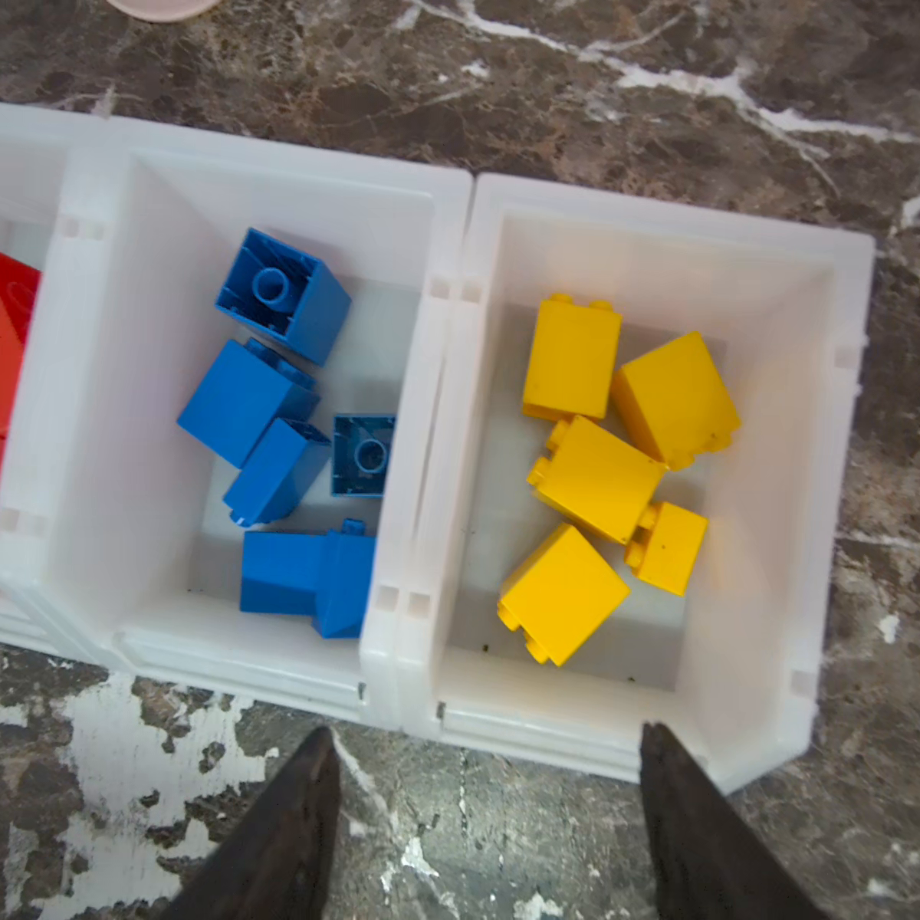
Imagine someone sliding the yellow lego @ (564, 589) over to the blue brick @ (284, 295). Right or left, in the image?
left
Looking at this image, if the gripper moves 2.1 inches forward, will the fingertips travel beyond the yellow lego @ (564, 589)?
no
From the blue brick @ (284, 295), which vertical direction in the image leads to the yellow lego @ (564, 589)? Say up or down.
down
